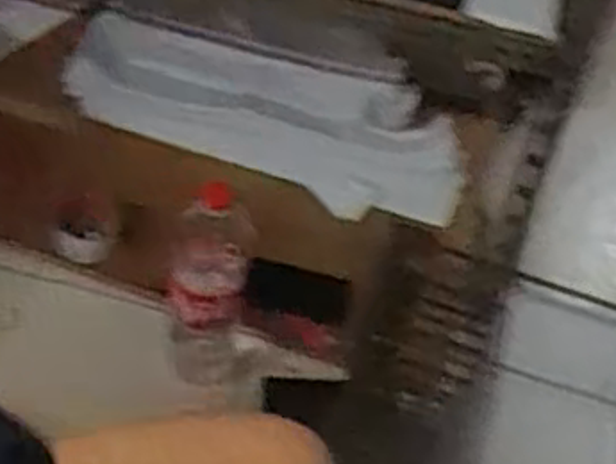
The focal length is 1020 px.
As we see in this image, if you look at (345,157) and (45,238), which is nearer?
(45,238)

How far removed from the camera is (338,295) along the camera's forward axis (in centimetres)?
131.8

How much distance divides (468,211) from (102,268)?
512 millimetres

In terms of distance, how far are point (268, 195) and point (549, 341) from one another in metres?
0.596

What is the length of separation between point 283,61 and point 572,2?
50.9 centimetres

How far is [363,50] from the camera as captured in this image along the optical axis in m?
1.415

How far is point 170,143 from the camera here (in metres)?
1.408

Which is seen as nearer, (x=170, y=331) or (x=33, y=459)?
(x=33, y=459)

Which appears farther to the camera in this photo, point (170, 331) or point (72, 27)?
point (72, 27)

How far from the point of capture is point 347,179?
4.770 feet

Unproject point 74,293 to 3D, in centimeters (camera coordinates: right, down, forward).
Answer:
(-29.2, 7.7, 128.4)

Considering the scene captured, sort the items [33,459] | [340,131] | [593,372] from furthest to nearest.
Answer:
[340,131], [593,372], [33,459]

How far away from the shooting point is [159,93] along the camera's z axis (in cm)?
139.6

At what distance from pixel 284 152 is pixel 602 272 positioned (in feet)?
1.596

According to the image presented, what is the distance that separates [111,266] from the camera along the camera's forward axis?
1280mm

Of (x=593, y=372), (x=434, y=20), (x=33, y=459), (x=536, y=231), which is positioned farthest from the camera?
(x=536, y=231)

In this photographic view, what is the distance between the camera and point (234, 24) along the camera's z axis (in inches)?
56.38

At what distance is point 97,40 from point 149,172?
0.623 feet

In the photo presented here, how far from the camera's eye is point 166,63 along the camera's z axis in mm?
1440

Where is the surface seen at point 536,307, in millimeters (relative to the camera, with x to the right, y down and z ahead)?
(194, 64, 859)

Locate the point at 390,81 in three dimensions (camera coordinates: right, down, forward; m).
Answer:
(0.118, -0.217, 1.467)

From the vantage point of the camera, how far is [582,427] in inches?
31.96

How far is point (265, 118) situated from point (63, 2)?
339 millimetres
